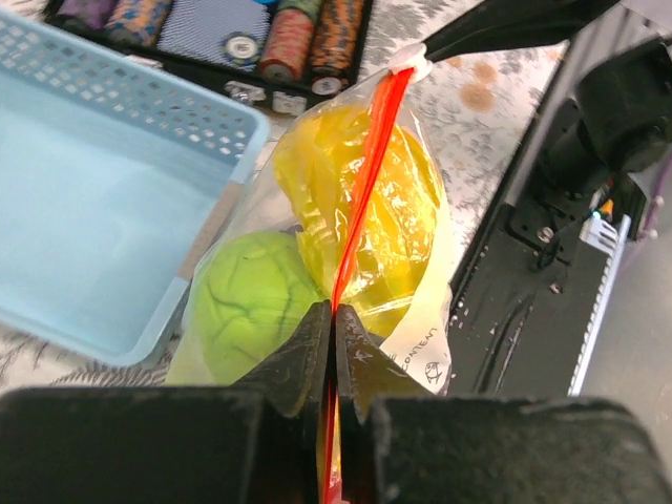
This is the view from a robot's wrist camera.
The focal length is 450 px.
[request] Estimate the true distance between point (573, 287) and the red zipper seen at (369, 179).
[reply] 36.0 cm
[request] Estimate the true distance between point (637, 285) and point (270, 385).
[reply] 47.9 cm
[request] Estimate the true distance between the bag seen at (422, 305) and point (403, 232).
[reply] 2.8 cm
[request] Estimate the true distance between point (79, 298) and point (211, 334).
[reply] 26.3 cm
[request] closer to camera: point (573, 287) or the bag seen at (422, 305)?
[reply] the bag seen at (422, 305)
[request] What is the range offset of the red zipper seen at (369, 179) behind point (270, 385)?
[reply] 6.8 cm
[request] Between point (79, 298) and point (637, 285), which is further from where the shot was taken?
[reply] point (637, 285)
